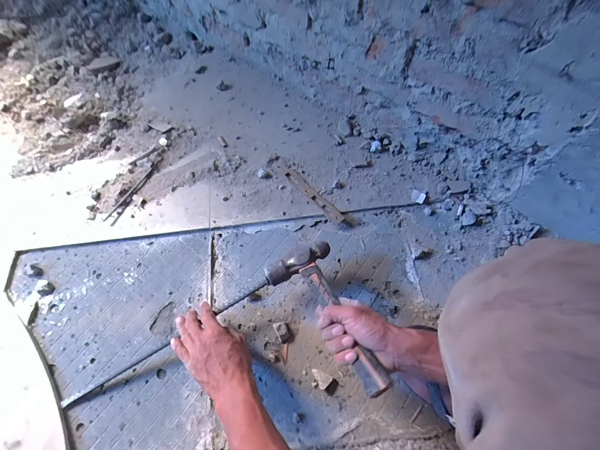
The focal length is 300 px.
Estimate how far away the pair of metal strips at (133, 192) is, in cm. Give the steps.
Edge pixels: (157, 164), (103, 221)
Actual size across the line of sight ~ 17.1 cm
Size in the image = sqrt((157 - 103)**2 + (221 - 164)**2) = 79 px
Depth = focal length * actual size / size in the image = 300 * 17.1 / 79 = 64.9 cm
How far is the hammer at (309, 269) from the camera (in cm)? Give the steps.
Edge pixels: (279, 260), (391, 386)
Actual size across the line of sight ~ 25.3 cm
Size in the image = sqrt((391 - 279)**2 + (386 - 260)**2) = 169 px
Depth = focal length * actual size / size in the image = 300 * 25.3 / 169 = 44.9 cm
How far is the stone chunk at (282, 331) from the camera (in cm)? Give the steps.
Edge pixels: (275, 322), (285, 343)
Actual size across the line of sight ~ 4.1 cm
Size in the image = sqrt((285 - 275)**2 + (343 - 322)**2) = 23 px
Depth = focal length * actual size / size in the image = 300 * 4.1 / 23 = 53.5 cm
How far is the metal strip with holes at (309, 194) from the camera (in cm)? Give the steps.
Edge pixels: (277, 162), (342, 222)
Actual size across the line of sight ~ 19.2 cm
Size in the image = sqrt((342 - 277)**2 + (222 - 162)**2) = 88 px
Depth = focal length * actual size / size in the image = 300 * 19.2 / 88 = 65.5 cm
